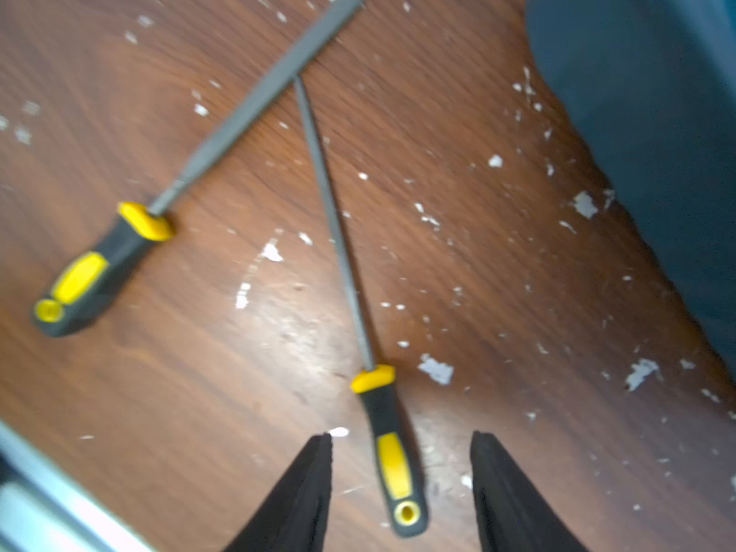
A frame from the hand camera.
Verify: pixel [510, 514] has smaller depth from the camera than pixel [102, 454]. yes
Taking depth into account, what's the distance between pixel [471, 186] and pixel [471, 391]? approximately 8.0 centimetres
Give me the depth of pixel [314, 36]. approximately 13.0 centimetres
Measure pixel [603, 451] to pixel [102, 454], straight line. approximately 21.9 centimetres
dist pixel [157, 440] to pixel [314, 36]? approximately 17.7 centimetres
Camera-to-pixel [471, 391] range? approximately 12.9 centimetres
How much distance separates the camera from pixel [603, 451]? approximately 12.6 centimetres
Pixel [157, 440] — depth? approximately 14.2 centimetres
